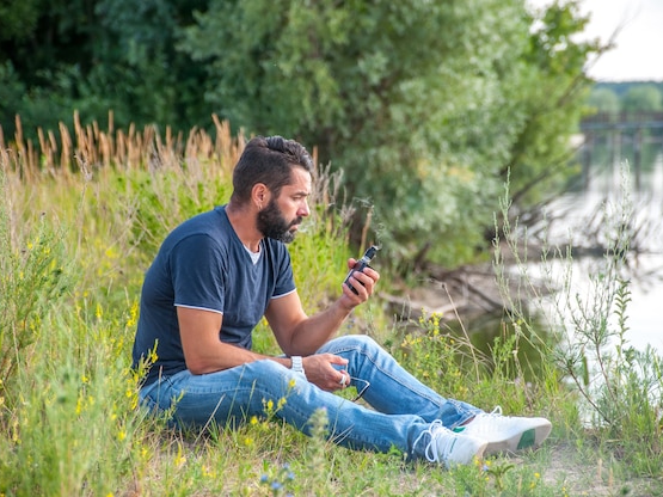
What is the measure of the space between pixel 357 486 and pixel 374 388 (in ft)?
2.35

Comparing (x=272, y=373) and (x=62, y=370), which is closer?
(x=62, y=370)

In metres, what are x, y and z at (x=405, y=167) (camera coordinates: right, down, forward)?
(1.01, -1.10, 12.37)

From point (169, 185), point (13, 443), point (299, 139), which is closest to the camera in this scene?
point (13, 443)

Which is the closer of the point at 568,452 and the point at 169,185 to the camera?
the point at 568,452

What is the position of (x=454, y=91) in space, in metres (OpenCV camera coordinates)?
(1.69, -2.16, 12.43)

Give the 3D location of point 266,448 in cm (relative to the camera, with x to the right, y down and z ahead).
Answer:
(-26, 79, 360)

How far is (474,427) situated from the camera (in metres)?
3.51

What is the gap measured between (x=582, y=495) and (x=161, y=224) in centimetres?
382

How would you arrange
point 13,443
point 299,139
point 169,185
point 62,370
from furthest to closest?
point 299,139 → point 169,185 → point 13,443 → point 62,370

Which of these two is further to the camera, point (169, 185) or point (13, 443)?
point (169, 185)

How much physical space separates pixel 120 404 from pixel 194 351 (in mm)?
339

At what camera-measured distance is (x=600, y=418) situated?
3.84 meters

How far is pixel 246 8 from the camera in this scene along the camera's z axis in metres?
11.6

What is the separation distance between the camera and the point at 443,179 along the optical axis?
12.5 meters

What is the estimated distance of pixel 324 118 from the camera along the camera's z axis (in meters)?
11.8

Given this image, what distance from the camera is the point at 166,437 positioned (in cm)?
362

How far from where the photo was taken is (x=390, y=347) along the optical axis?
15.6ft

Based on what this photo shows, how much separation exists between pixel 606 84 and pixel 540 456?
625 inches

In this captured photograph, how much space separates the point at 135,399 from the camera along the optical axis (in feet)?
10.2

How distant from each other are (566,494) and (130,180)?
4.42 m

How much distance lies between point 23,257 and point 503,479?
200cm

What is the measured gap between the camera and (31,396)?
2903 millimetres
